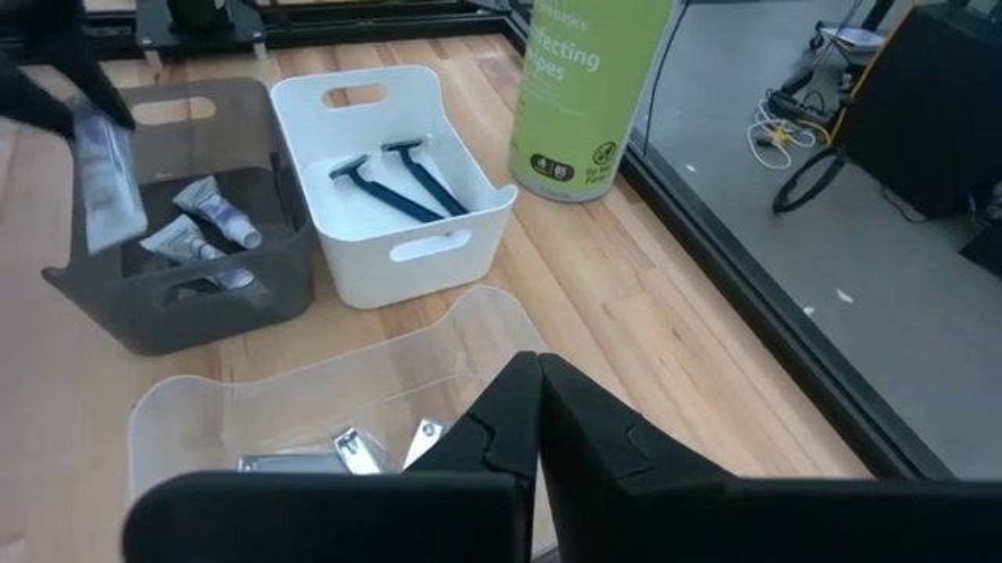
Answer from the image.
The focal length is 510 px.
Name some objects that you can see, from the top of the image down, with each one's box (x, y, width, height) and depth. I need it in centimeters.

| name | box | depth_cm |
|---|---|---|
| green wipes canister | [509, 0, 164, 202] | 37.4 |
| white plastic bin | [271, 66, 246, 242] | 32.3 |
| gray plastic bin | [42, 78, 273, 277] | 28.4 |
| white cable | [747, 99, 70, 71] | 229.4 |
| dark blue razor | [382, 139, 86, 77] | 45.7 |
| dark blue razor | [330, 155, 115, 69] | 43.7 |
| clear plastic bin | [128, 286, 428, 268] | 33.2 |
| silver nail clipper | [333, 427, 52, 48] | 28.5 |
| silver nail clipper | [236, 454, 113, 20] | 29.1 |

